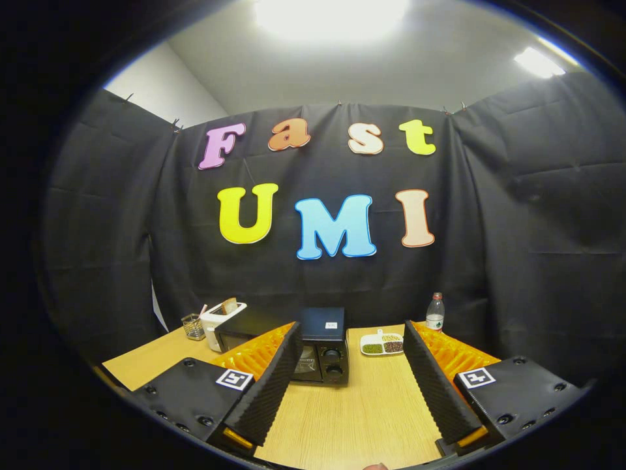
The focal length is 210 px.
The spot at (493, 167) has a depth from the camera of 28.0 inches.
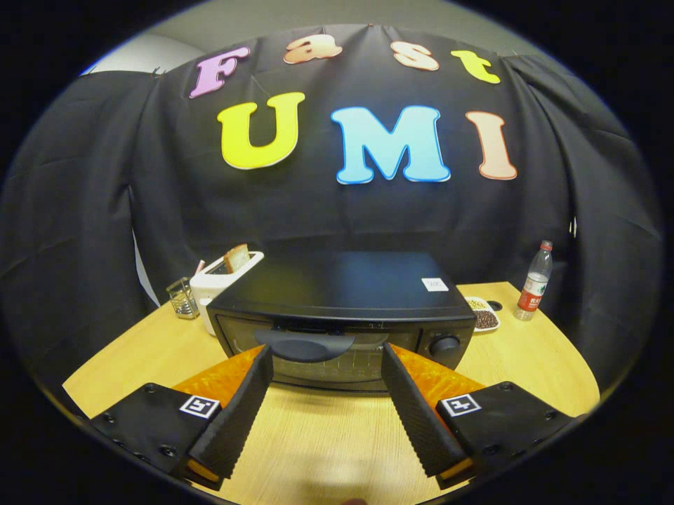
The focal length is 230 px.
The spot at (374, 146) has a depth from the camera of 24.9 inches.
